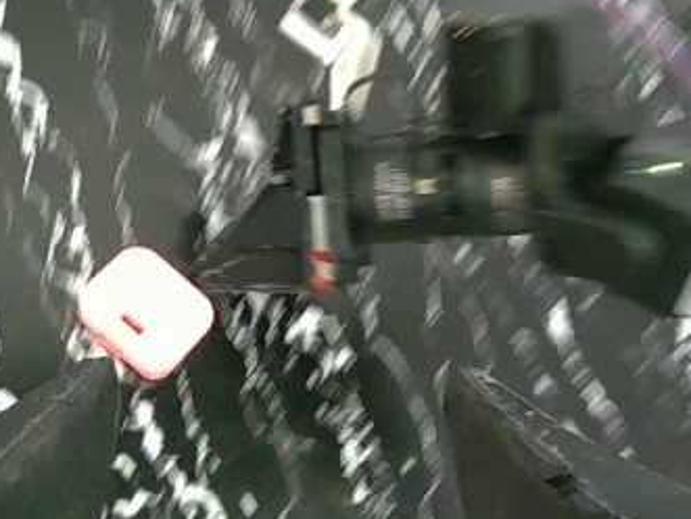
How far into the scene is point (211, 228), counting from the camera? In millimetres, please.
about 498 mm

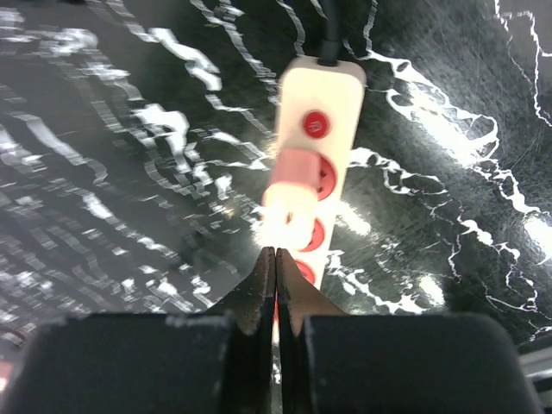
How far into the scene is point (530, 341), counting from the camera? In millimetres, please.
about 32 mm

